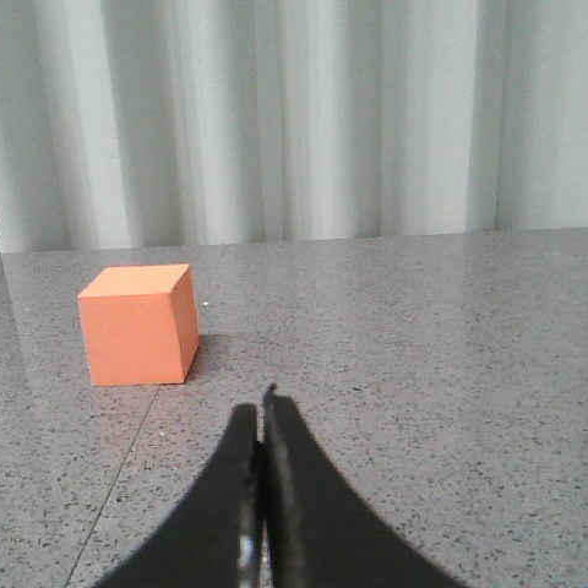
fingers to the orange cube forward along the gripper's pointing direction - 0.24 m.
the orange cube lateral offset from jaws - Left by 0.08 m.
